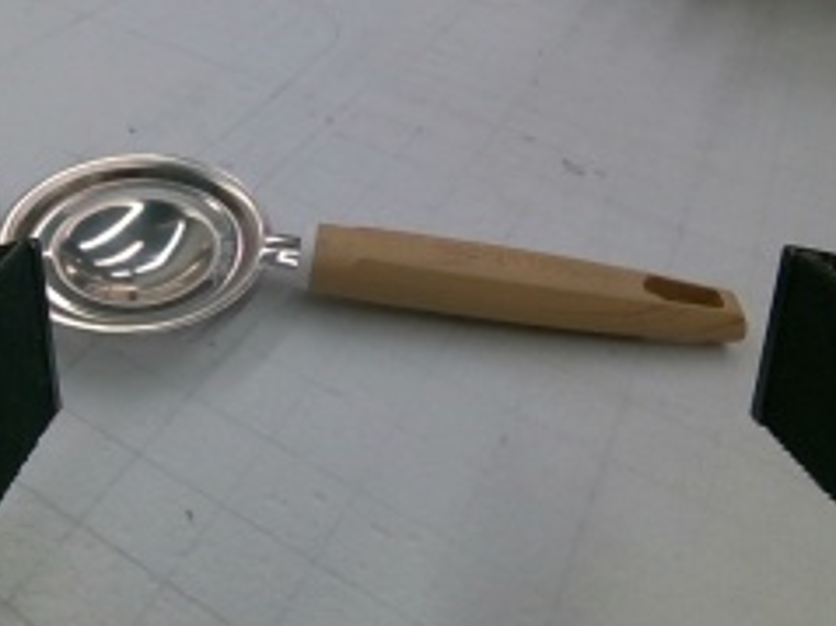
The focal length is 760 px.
Q1. If the picture were mirrored horizontally, on which side of the handle near (x=404, y=271) would the scoop near (x=145, y=225) show up, left or right?
A1. Right

Q2. If I'm looking into the lens and want the scoop near (x=145, y=225) moved next to the handle near (x=404, y=271), do I move it to my left or right?
A2. Left

